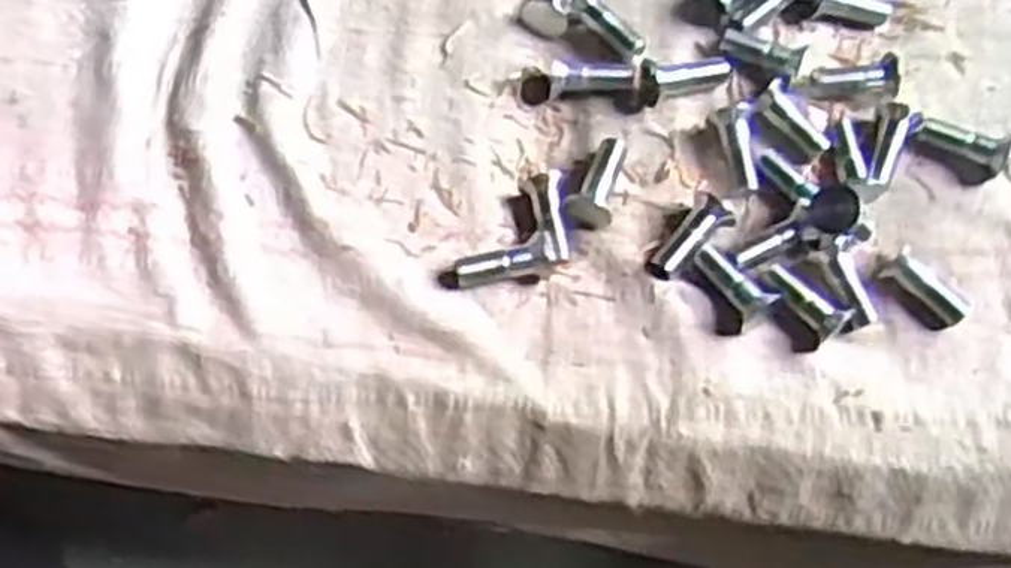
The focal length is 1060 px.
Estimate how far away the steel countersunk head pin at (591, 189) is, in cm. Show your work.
Edges: (608, 137), (587, 228)
Real span: about 3.7 cm
Span in pixels = sqrt((608 - 587)^2 + (228 - 137)^2) = 93 px
Depth = focal length * real span / span in pixels = 1060 * 3.7 / 93 = 42.2 cm
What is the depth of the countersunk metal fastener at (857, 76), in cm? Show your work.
Edges: (802, 85), (900, 78)
Real span: about 4.1 cm
Span in pixels = sqrt((900 - 802)^2 + (85 - 78)^2) = 98 px
Depth = focal length * real span / span in pixels = 1060 * 4.1 / 98 = 44.3 cm
